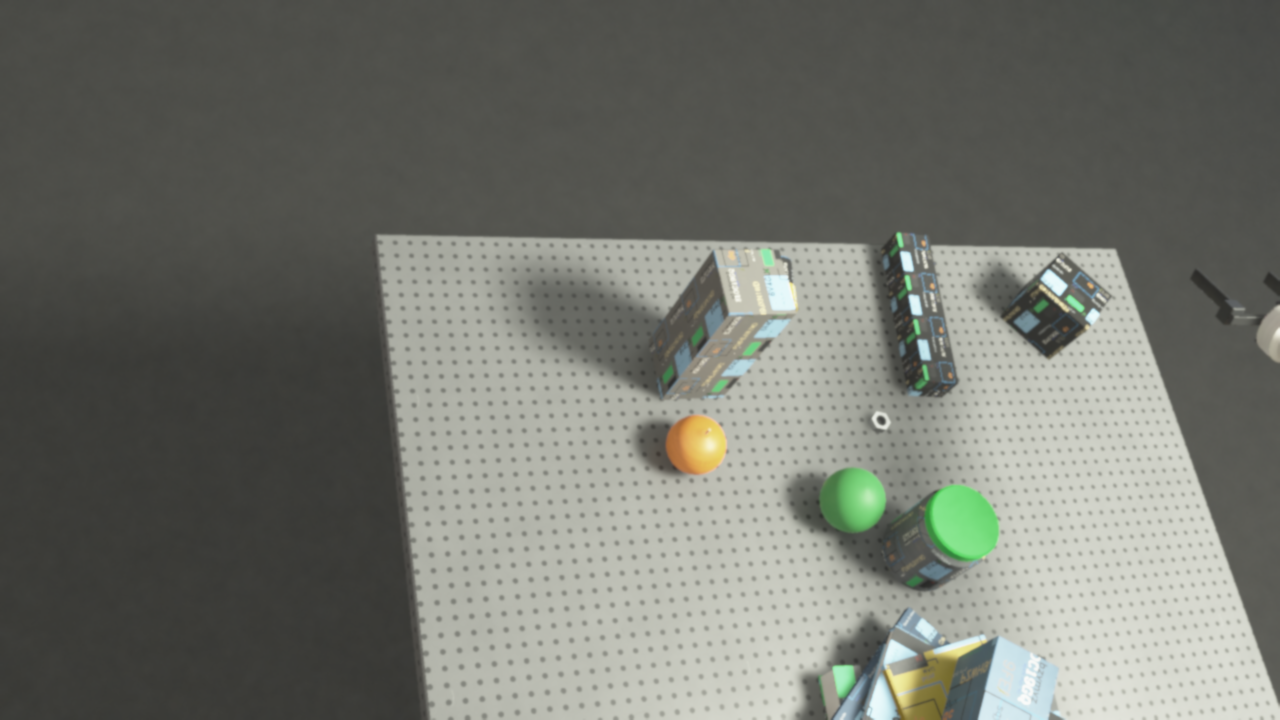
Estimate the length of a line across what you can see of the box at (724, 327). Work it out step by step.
True span ≈ 9.7 cm
Opposite edges: (680, 296), (760, 353)
Span in pixels = √((760 − 680)² + (353 − 296)²) = 98 px
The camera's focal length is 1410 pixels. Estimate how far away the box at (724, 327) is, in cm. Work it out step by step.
Distance from the camera = focal length × true span / span in pixels = 1410 × 9.7 / 98 = 139.6 cm
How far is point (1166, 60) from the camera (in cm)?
344.4
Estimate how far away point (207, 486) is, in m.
2.203
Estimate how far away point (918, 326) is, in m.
1.570
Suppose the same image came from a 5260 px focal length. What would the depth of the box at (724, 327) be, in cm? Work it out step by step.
Distance from the camera = focal length × true span / span in pixels = 5260 × 9.7 / 98 = 520.6 cm
